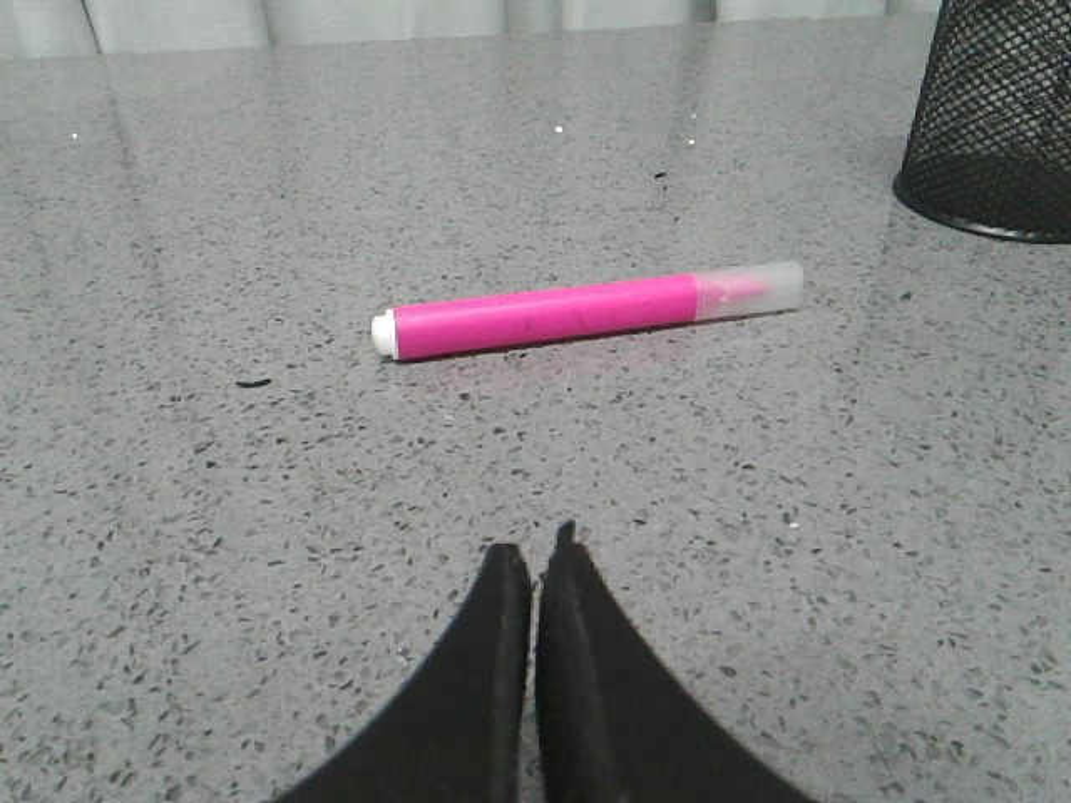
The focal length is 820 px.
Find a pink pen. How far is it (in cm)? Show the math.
Pixel: (586, 308)
Opposite edges: (370, 337), (803, 288)
Span in pixels = sqrt((803 - 370)^2 + (337 - 288)^2) = 436 px
Physical span ≈ 13.6 cm
Depth = focal length * physical span / span in pixels = 820 * 13.6 / 436 = 25.6 cm
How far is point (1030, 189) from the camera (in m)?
0.29
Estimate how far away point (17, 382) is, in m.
0.24
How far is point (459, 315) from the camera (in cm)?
23.8
